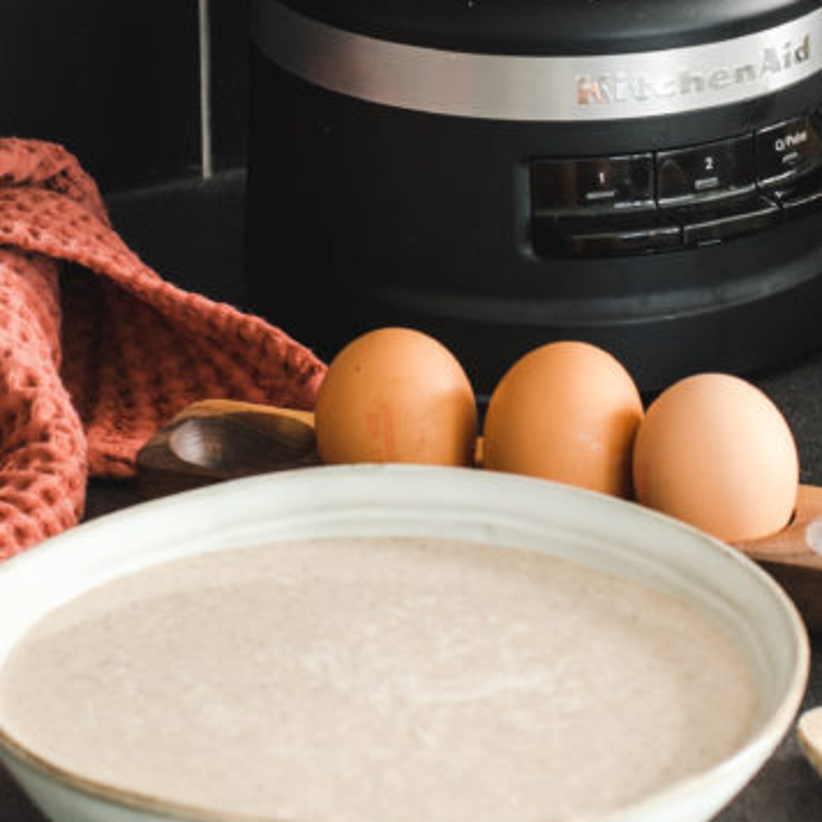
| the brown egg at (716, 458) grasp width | 4.7cm. |
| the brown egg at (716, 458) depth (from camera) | 106.7cm. |
